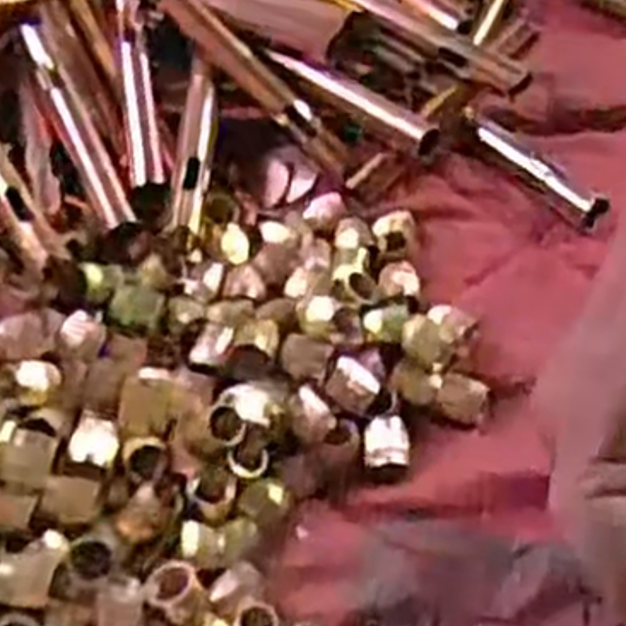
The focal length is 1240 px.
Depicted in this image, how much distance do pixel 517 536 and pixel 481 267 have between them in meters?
0.087

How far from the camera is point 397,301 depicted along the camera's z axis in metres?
0.355

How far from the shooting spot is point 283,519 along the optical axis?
327mm

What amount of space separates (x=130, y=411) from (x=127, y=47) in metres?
0.129

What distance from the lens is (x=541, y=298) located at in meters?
0.355

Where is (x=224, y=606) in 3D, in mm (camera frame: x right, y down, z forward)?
(-21, 70, 311)

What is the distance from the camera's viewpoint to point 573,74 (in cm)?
41.7

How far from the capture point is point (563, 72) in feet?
1.369

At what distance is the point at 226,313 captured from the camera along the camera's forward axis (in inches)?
13.93

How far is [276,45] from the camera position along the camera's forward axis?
399 millimetres

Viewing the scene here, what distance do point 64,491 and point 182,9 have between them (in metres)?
0.164

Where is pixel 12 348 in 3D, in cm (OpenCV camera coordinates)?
(-7.8, 0.9, 33.5)

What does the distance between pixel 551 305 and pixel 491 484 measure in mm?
60

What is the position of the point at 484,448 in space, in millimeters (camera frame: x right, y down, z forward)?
(46, 36, 336)

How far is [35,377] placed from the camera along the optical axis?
1.087 feet

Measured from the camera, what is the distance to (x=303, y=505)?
1.083ft

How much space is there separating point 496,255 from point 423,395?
5.5 cm
